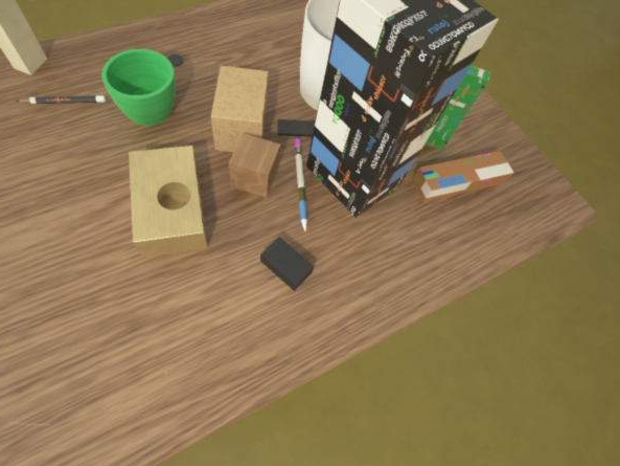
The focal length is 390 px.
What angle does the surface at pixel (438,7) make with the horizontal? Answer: 0 degrees.
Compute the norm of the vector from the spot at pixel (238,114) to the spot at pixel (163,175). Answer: 3.9 in.
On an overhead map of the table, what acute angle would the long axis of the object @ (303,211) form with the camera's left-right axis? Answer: 85 degrees.
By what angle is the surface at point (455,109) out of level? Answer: 90 degrees.
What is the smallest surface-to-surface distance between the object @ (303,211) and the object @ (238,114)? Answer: 1.4 in.
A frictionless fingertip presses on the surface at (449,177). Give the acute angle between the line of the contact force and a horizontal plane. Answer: 90 degrees.
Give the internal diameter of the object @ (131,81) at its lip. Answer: 2.5 in.
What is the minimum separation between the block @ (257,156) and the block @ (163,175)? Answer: 1.3 in.
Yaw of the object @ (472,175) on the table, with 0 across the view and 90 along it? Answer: 18 degrees.
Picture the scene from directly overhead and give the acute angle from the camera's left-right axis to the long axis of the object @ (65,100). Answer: 9 degrees.
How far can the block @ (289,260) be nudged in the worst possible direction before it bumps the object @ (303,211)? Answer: 1.1 in.
